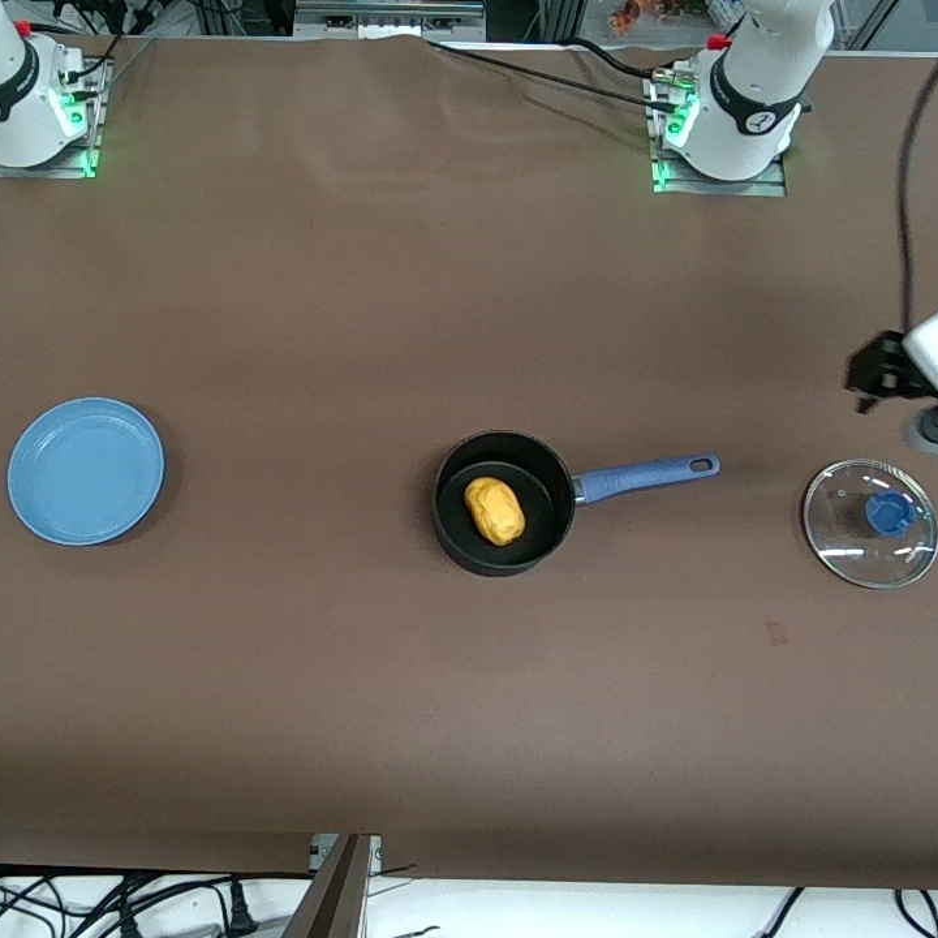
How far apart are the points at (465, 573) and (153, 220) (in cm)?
67.5
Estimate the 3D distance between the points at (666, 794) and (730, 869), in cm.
10.1
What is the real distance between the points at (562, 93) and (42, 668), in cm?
110.3
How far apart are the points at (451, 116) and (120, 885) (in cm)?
111.0
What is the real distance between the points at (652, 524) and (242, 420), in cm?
54.8
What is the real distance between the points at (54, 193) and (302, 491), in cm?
58.8
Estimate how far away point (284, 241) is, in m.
1.217
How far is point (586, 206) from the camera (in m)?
1.237
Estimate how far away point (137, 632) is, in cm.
104.2
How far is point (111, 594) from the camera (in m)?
1.055
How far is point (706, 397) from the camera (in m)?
1.141
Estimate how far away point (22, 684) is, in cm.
101.9
